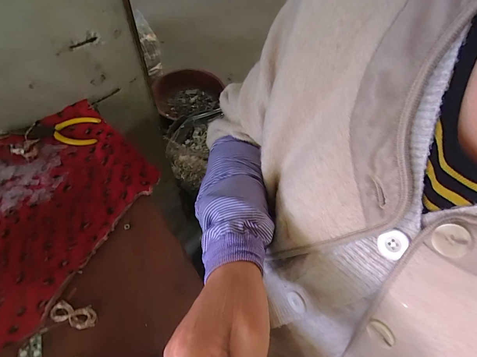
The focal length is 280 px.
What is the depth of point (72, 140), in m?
0.422
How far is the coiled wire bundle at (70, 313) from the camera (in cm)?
30.6
